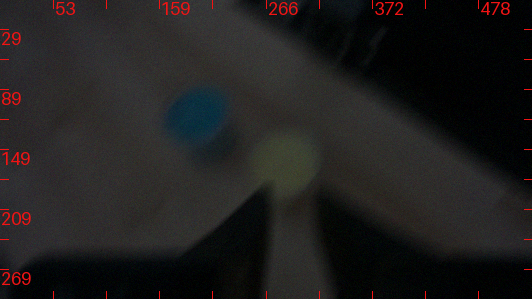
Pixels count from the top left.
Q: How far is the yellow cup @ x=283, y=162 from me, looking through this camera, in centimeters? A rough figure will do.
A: 18 cm.
